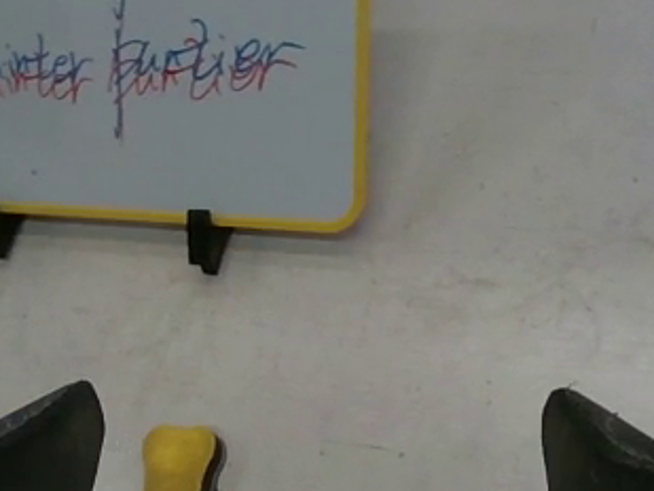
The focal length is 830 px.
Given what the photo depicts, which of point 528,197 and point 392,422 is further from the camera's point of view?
point 528,197

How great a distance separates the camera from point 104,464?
0.442 meters

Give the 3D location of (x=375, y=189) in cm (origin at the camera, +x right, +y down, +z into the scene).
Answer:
(2.9, -3.2, 48.7)

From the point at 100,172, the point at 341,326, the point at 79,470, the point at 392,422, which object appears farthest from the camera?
the point at 100,172

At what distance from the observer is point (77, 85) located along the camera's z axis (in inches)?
19.19

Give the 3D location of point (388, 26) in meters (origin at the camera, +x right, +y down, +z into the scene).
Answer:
(0.040, -0.141, 0.549)

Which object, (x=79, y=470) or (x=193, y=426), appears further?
(x=193, y=426)

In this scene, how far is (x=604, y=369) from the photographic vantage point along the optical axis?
399mm

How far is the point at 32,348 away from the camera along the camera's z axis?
0.492 m

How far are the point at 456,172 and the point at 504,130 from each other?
0.128ft

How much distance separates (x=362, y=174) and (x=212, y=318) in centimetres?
11.8

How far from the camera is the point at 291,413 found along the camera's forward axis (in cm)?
42.9

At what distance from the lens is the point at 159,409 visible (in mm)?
450

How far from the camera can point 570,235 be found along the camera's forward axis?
440 mm

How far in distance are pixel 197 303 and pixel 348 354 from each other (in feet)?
0.319

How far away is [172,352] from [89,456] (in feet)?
1.061

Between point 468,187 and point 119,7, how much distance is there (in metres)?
0.218

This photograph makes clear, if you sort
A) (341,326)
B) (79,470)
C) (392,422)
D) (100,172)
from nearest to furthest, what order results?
(79,470)
(392,422)
(341,326)
(100,172)

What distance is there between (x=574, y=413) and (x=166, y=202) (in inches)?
14.83

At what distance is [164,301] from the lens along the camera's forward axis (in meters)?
0.485

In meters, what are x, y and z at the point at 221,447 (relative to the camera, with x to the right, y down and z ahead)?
(-0.055, 0.105, 0.423)

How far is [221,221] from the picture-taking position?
18.43 inches
